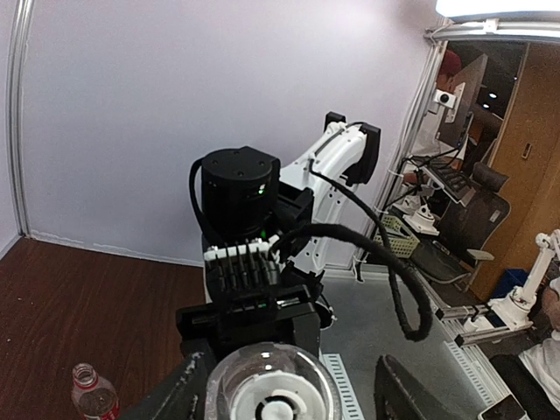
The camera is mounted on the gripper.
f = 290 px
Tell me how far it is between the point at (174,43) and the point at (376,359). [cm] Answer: 82.4
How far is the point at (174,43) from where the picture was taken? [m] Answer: 0.529
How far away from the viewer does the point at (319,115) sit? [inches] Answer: 26.2
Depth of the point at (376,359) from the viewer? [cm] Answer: 58.7
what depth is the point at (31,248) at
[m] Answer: 0.564
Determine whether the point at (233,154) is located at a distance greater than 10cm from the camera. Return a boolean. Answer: true
